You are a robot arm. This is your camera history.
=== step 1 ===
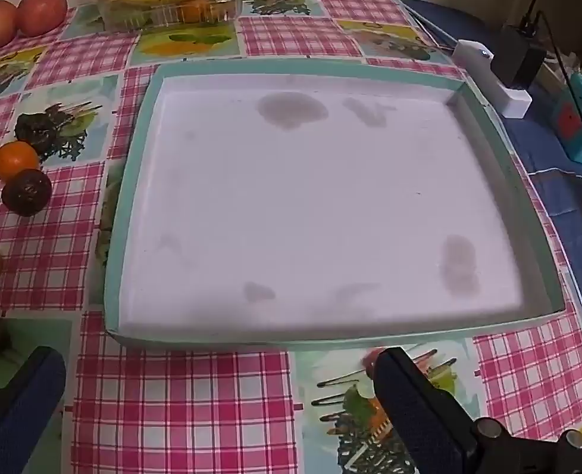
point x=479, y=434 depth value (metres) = 0.063
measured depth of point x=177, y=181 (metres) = 0.243
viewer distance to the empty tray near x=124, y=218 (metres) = 0.195
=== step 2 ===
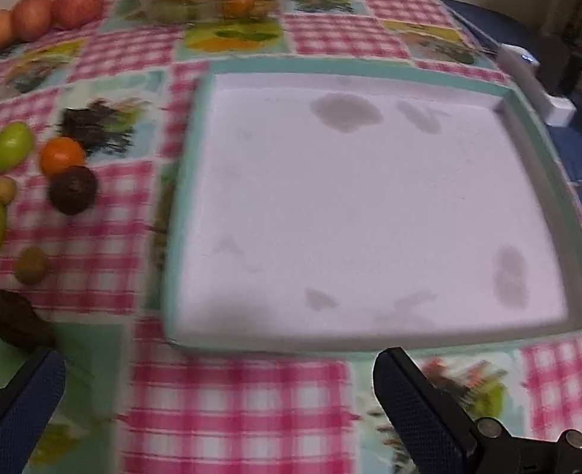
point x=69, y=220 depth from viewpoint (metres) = 0.226
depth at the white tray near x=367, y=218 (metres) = 0.236
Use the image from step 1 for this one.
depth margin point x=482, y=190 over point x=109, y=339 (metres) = 0.089
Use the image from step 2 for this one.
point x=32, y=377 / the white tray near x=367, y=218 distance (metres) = 0.208
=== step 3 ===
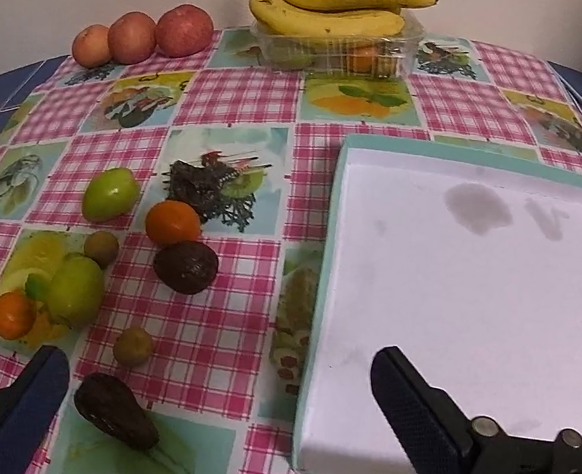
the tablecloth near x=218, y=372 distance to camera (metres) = 0.202
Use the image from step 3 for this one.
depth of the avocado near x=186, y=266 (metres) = 0.213
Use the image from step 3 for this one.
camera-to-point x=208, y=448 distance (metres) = 0.176
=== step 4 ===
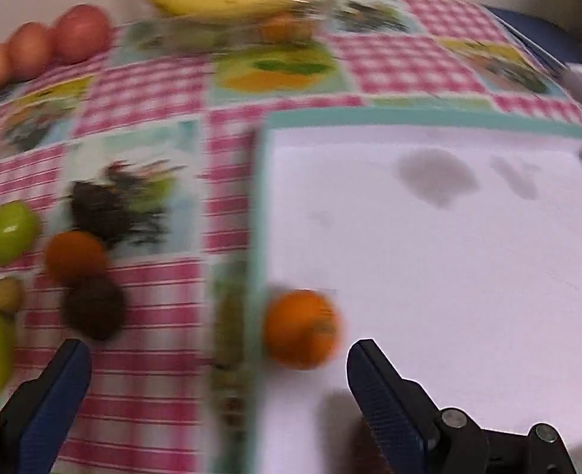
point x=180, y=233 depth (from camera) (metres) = 0.213
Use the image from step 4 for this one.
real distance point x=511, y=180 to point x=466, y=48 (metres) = 0.197
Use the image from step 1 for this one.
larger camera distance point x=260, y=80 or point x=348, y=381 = point x=260, y=80
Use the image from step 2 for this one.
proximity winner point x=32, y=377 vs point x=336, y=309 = point x=32, y=377
